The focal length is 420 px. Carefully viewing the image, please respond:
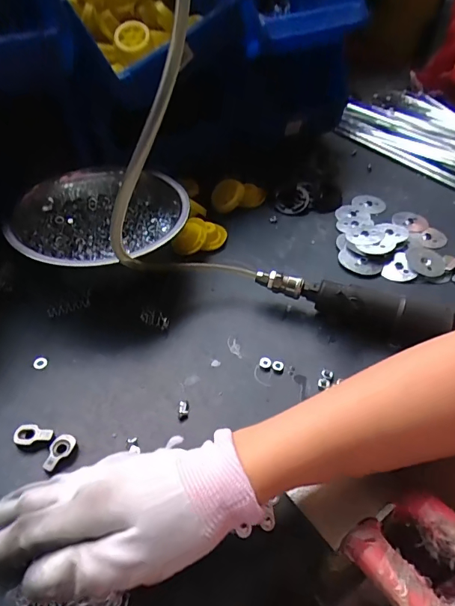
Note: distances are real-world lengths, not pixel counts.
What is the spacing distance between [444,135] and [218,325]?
547mm

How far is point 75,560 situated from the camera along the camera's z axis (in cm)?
21.4

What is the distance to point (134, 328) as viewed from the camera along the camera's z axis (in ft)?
1.392

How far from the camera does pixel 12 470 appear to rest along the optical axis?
0.319 m

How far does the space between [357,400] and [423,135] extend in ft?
2.036

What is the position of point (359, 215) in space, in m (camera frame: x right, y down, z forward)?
(0.179, -0.119, 0.574)

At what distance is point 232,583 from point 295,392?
17.4 cm

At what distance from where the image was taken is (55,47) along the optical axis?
0.441 m

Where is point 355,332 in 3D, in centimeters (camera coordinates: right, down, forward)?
(12.9, 3.0, 42.6)

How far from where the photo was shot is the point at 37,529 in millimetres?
228

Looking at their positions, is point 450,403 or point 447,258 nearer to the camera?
point 450,403

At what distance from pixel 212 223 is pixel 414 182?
344mm

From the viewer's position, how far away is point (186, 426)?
1.157 ft

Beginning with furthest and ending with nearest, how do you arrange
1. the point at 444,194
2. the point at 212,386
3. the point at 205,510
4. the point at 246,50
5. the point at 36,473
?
the point at 444,194 → the point at 246,50 → the point at 212,386 → the point at 36,473 → the point at 205,510

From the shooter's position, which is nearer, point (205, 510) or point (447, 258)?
point (205, 510)

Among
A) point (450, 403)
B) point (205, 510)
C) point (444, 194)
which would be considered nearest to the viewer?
point (205, 510)

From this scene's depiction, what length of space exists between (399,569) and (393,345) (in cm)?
20.7

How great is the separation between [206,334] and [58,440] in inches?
6.41

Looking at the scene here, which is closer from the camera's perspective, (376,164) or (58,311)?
(58,311)

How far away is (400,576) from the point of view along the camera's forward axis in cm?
24.9

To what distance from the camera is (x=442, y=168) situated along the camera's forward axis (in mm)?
655

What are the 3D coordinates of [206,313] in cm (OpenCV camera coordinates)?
(-2.3, 1.2, 44.9)

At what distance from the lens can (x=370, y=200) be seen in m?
0.597
